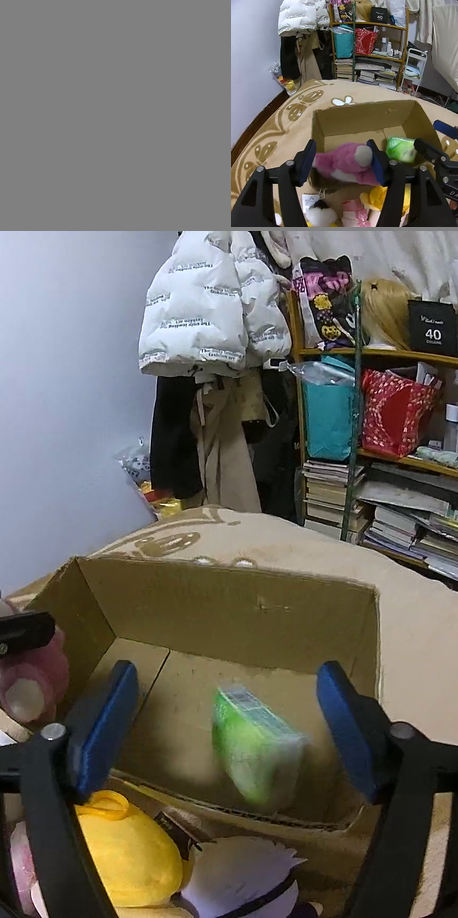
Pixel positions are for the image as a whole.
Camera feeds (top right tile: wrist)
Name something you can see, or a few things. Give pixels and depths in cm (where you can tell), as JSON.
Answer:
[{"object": "white cart", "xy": [414, 69], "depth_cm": 83.6}, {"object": "pink plush toy", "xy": [342, 162]}, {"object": "yellow plush", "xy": [377, 197], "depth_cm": 13.2}, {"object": "pink packet", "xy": [355, 208]}, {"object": "open cardboard box", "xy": [360, 120], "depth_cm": 24.9}, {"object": "green tissue pack", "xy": [400, 149], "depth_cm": 20.7}]

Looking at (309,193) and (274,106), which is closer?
(309,193)

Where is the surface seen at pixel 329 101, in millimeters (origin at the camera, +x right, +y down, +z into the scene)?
(-58, -45, 405)

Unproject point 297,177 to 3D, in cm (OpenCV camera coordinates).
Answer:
(-3.3, 4.6, 6.3)

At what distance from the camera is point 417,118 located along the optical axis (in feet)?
0.737

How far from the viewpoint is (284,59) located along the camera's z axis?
2.578 feet

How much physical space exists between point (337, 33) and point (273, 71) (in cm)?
70.2

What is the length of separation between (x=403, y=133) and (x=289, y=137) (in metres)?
0.340

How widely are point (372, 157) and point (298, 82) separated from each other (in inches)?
44.51

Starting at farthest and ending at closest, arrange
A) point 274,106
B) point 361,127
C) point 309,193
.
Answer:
1. point 274,106
2. point 361,127
3. point 309,193

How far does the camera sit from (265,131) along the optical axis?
317 millimetres

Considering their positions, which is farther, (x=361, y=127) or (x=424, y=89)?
(x=424, y=89)

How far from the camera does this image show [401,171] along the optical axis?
0.063 m

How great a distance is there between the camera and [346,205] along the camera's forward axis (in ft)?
0.523

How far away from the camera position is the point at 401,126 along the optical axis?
29.9cm

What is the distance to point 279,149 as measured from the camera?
25.8cm

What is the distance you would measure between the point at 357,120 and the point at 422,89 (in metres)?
1.388

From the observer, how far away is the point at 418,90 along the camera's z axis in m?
1.166
